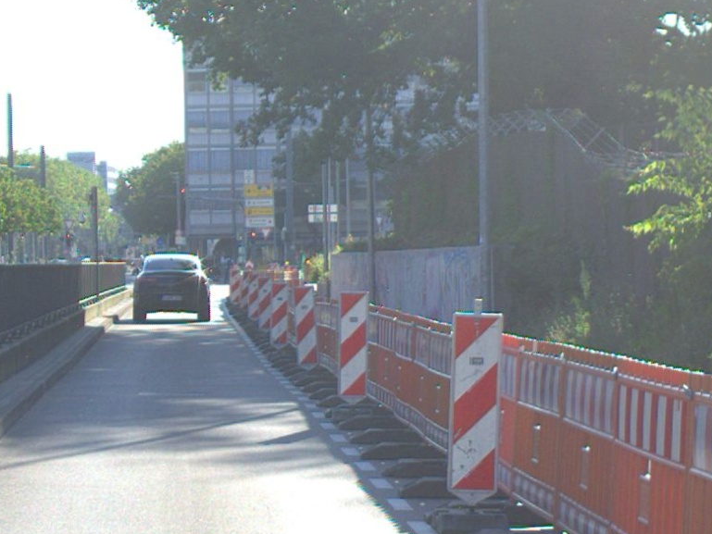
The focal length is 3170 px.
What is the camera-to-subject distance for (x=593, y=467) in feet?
55.5

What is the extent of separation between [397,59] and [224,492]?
4976 cm

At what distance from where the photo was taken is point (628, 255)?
153 feet

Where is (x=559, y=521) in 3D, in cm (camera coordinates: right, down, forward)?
(123, 153, 1922)

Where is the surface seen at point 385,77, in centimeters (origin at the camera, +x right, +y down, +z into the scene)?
(66, -414, 6972)

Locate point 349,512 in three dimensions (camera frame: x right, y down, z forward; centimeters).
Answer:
(-4, 154, 2003)

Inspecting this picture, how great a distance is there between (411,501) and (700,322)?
1317 cm

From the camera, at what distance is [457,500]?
69.7 feet

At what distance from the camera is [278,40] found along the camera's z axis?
69.2 meters

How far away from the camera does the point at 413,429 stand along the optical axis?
28050mm

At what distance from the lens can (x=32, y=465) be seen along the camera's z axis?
24.0 meters

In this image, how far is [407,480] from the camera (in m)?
22.8

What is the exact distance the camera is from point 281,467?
24.2 m

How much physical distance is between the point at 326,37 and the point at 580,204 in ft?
58.7

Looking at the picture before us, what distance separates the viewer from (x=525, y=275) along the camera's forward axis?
46.5 meters
